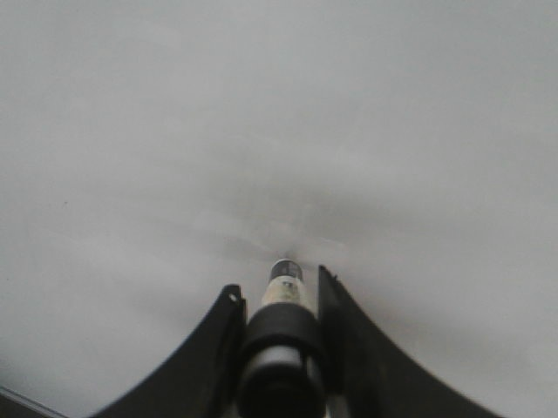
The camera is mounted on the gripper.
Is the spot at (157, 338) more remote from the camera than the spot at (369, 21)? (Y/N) Y
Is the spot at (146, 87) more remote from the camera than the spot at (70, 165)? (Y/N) N
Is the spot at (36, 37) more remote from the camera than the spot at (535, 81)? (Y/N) Y
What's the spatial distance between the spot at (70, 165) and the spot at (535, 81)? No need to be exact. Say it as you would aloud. twenty-three centimetres
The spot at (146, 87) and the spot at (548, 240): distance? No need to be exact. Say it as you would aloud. nineteen centimetres
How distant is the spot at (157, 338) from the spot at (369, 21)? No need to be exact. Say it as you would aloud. twenty-five centimetres
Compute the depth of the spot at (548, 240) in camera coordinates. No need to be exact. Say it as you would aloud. eighteen centimetres
